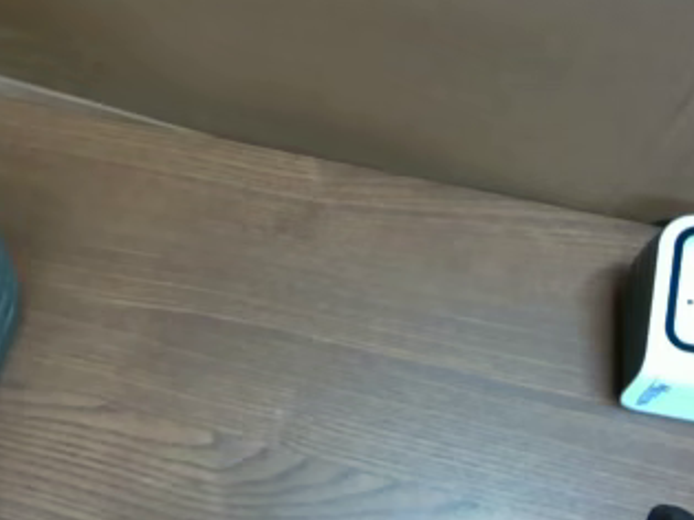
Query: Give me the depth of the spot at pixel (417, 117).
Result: 0.578 m
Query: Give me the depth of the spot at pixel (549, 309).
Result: 0.577 m
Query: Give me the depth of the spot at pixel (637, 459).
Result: 0.525 m
